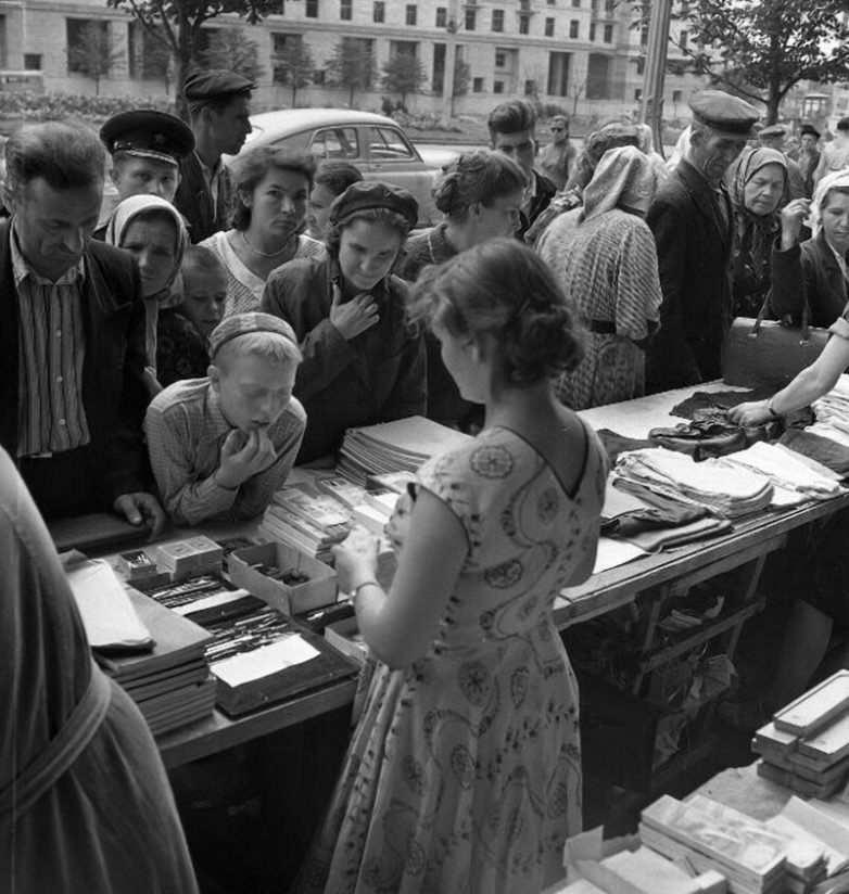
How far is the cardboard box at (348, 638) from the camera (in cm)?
217.8
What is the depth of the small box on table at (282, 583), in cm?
228.7
